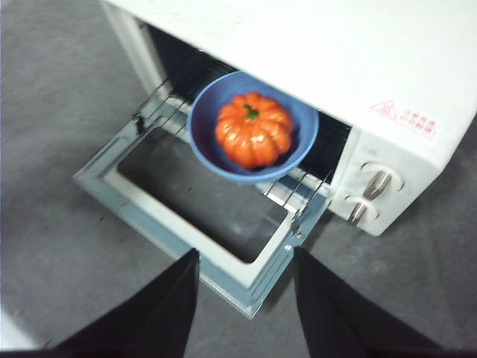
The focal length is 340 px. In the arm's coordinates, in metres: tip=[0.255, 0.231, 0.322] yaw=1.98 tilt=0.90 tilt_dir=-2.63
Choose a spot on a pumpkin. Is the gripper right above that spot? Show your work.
Pumpkin: pixel (253, 130)
Spot straight below the gripper: (273, 334)
Error right in the image: about -0.010 m
Error up in the image: about 0.175 m
Image right, in the arm's axes = (cos(yaw), sin(yaw)) = (cos(1.98), sin(1.98)) = (-0.398, 0.917)
Image up, in the arm's axes = (-sin(yaw), cos(yaw)) = (-0.917, -0.398)
Move = error right * image right + error up * image up = -0.010 * (-0.398, 0.917) + 0.175 * (-0.917, -0.398) = (-0.156, -0.079) m
Target = tip + move = (0.255, 0.231) + (-0.156, -0.079) = (0.099, 0.152) m
Distance to move = sqrt((-0.156)^2 + (-0.079)^2) = 0.175 m
Lined up (within 0.02 m)? 0.175 >= 0.02, so no
